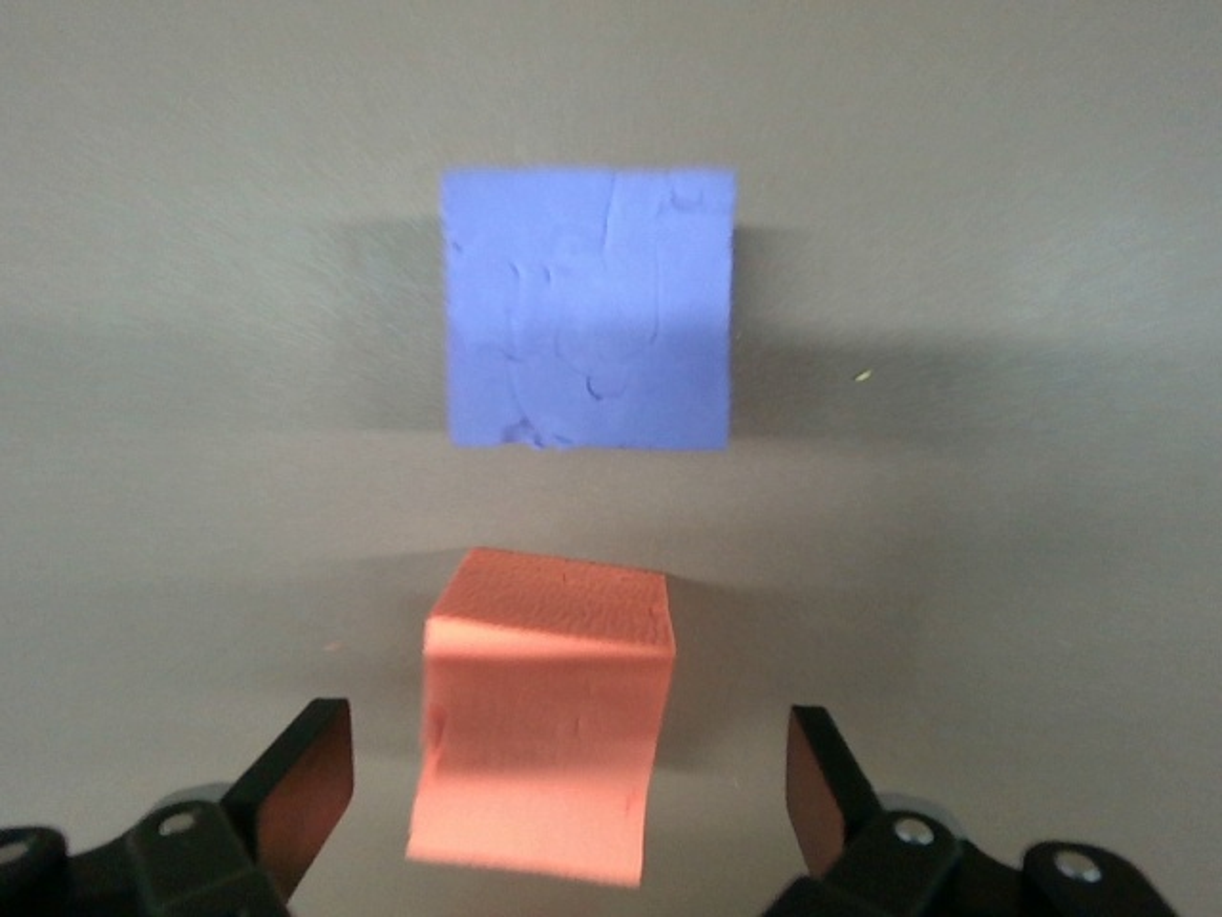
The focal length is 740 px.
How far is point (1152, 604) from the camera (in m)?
0.23
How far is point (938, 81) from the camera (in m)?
0.20
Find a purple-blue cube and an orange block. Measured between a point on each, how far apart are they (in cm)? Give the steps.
Purple-blue cube: pixel (589, 306), depth ≈ 15.9 cm
Orange block: pixel (547, 738), depth ≈ 17.4 cm
Gap across the image ≈ 9.9 cm
Depth gap = 17.4 − 15.9 = 1.5 cm
Straight-line distance = √(gap across the image² + depth gap²) = √(9.9² + 1.5²) = 10.0 cm
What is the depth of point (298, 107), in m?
0.20
